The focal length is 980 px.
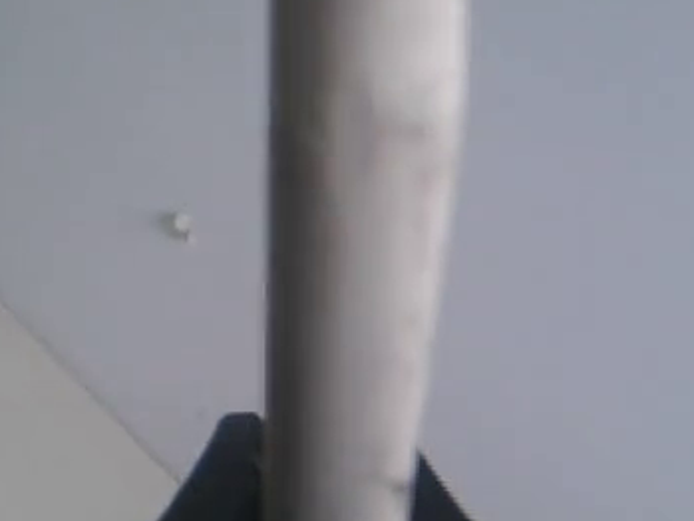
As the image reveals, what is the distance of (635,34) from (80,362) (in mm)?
400

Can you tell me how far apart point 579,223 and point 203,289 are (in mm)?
233

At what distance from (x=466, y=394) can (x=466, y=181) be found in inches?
4.60

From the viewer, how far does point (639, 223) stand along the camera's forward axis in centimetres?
50.4

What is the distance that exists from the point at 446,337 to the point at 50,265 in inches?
10.92

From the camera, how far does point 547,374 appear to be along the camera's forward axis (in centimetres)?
52.8

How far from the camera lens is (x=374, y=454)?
77 millimetres

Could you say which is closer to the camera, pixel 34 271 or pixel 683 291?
pixel 683 291

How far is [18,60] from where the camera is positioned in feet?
2.133

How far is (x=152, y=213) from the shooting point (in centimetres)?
61.9

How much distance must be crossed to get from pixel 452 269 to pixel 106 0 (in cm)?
28.4

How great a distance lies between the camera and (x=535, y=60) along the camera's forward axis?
20.27 inches

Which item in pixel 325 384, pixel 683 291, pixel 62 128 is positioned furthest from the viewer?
pixel 62 128

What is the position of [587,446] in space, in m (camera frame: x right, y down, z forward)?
(0.125, 0.096, 0.524)

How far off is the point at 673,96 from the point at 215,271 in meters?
0.282

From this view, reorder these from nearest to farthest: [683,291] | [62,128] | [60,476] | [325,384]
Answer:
[325,384], [683,291], [60,476], [62,128]

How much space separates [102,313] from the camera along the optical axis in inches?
25.16

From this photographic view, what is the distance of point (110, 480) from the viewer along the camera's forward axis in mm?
587

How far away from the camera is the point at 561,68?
51.0 cm

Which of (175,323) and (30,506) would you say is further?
(175,323)

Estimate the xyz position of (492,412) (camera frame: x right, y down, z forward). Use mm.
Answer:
(78, 82, 541)

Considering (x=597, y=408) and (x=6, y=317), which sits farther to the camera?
(x=6, y=317)

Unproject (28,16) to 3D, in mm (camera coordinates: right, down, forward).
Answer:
(-213, -163, 645)
